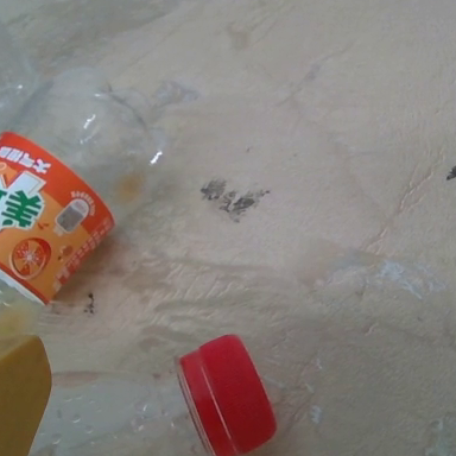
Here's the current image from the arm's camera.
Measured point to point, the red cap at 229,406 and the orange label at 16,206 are 10.1 centimeters apart.
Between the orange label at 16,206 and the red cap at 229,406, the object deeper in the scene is the orange label.
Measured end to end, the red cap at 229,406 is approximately 3.1 centimeters.
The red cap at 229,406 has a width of 2.0 centimeters.
